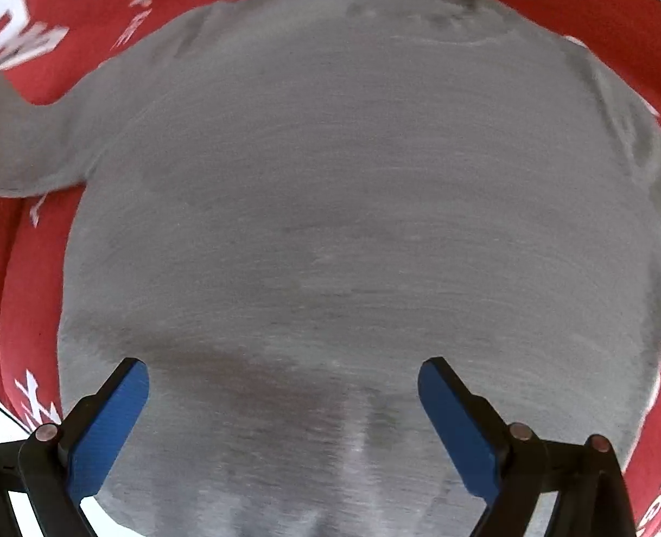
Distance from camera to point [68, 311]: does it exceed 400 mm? no
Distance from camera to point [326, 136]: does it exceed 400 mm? no
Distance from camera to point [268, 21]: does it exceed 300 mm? no
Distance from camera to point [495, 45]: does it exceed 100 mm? yes
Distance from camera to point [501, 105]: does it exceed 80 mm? yes
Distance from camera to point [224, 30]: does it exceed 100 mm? yes
